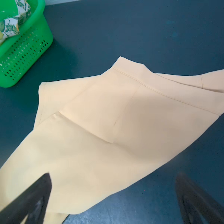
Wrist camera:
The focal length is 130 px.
viewer distance to the green basket at (25,56)	12.8 in
Up/down to aim the jaws at the green basket at (25,56) (camera frame)	up
end effector lateral offset to the green basket at (25,56)	8.7 in left
